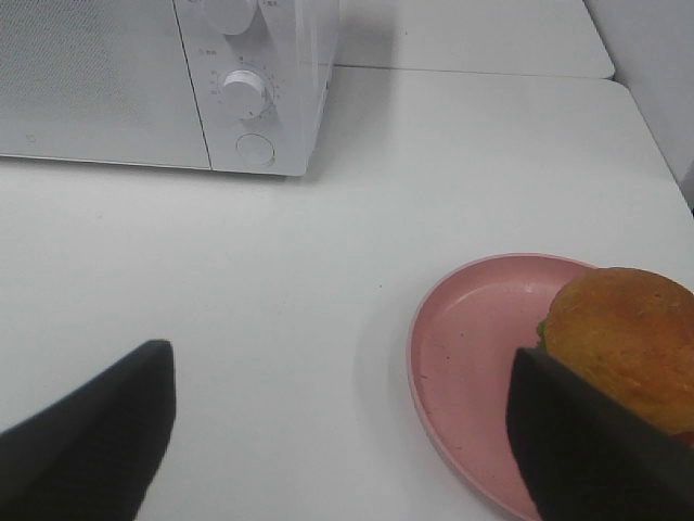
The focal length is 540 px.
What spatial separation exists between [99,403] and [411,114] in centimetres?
56.7

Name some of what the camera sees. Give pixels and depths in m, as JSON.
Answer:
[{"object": "burger", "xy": [634, 338], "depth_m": 0.295}, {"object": "round pink plate", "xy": [477, 347], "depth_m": 0.401}]

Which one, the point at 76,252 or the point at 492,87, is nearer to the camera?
the point at 76,252

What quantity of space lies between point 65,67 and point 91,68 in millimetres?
22

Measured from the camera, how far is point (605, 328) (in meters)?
0.31

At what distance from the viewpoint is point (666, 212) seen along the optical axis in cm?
50.3

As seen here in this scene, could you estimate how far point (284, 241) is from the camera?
47.8 cm

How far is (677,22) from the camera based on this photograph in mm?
560

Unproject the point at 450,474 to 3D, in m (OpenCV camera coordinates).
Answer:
(0.063, 0.145, 0.337)

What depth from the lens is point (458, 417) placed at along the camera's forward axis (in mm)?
363

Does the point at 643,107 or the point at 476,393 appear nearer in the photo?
the point at 476,393

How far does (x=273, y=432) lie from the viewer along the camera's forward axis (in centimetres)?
35.6

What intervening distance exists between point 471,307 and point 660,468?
1.161 ft

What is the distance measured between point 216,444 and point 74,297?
18.1 cm

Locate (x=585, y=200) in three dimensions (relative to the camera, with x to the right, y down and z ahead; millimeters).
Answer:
(224, -38, 515)

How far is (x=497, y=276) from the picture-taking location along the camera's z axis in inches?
17.15

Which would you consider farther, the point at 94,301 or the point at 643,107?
the point at 643,107

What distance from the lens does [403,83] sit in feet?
2.17
